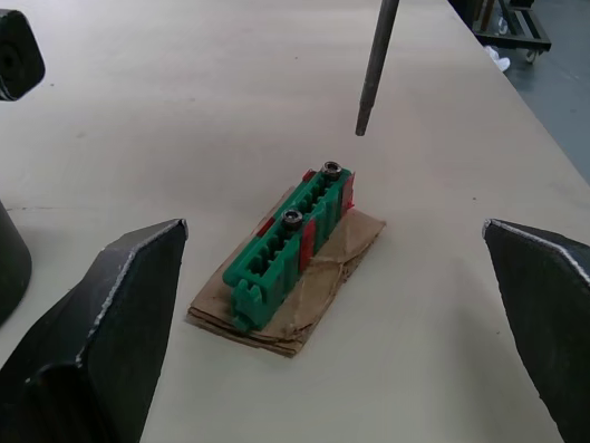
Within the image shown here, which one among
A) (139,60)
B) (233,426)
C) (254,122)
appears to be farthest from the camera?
(139,60)

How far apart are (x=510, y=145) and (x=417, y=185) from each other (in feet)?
0.140

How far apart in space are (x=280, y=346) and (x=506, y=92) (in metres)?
0.146

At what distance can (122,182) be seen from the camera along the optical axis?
0.449 feet

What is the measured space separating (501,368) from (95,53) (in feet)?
0.693

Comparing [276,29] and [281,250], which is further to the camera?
[276,29]

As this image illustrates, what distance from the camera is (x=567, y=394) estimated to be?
6.9 centimetres

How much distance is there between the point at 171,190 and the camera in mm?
134

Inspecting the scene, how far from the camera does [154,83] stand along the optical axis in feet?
0.603

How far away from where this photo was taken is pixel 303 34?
222mm

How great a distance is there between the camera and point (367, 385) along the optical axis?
90mm

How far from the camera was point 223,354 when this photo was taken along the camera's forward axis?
0.313 ft

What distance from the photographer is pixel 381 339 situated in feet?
0.320

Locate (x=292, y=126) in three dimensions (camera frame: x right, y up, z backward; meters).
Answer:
(-0.001, 0.034, -0.158)

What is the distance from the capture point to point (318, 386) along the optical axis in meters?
0.090

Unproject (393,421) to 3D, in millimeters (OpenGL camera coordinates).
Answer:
(19, -38, -85)

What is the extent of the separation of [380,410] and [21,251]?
0.092m

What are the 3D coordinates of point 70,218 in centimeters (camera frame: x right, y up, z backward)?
(-6.4, 0.1, -12.5)

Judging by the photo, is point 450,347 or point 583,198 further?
point 583,198

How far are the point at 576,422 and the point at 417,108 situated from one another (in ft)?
0.410

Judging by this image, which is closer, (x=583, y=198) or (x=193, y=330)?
(x=193, y=330)

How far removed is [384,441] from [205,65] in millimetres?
169

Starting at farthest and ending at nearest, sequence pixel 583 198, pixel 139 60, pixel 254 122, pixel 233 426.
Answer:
pixel 139 60 > pixel 254 122 > pixel 583 198 > pixel 233 426
